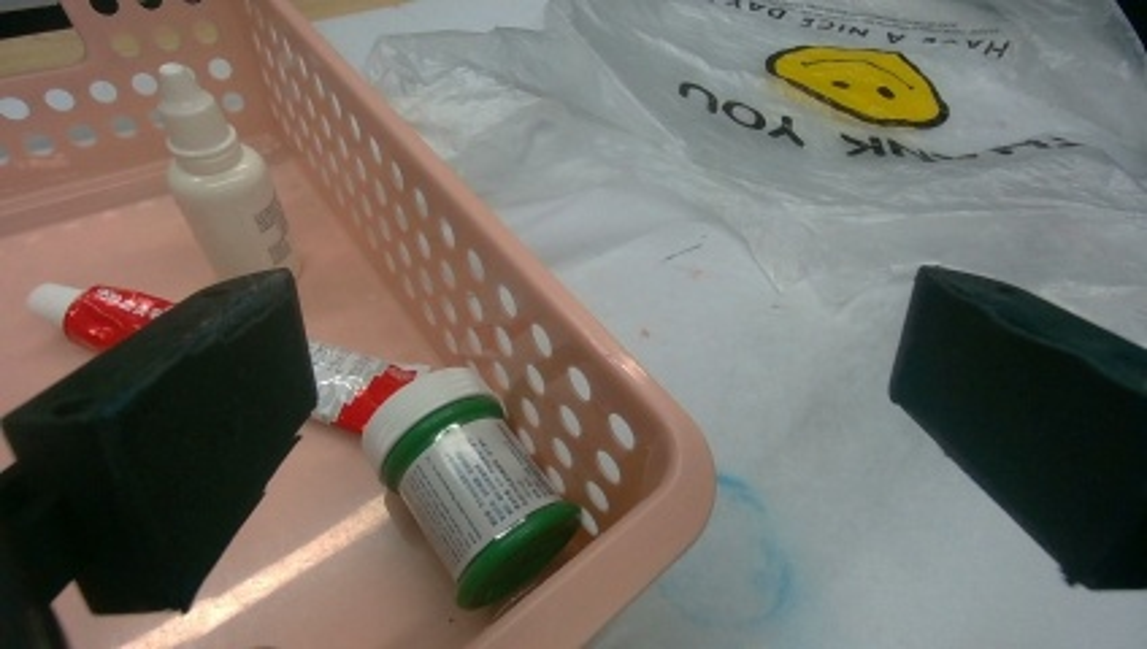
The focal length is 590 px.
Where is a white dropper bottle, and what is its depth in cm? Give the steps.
Location: (220, 185)
Edges: (177, 196), (257, 156)
Size in pixels = sqrt((257 - 177)**2 + (196 - 156)**2) = 89 px
Real size ~ 2.8 cm
Distance from the camera = focal length * real size / size in pixels = 590 * 2.8 / 89 = 18.6 cm
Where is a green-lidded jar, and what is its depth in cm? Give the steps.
Location: (447, 455)
Edges: (414, 517), (522, 451)
Size in pixels = sqrt((522 - 414)**2 + (517 - 451)**2) = 127 px
Real size ~ 3.3 cm
Distance from the camera = focal length * real size / size in pixels = 590 * 3.3 / 127 = 15.3 cm
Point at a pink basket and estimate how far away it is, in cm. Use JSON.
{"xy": [428, 290], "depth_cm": 19.5}
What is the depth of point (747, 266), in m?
0.267
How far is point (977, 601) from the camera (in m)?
0.182
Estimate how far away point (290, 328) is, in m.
0.078
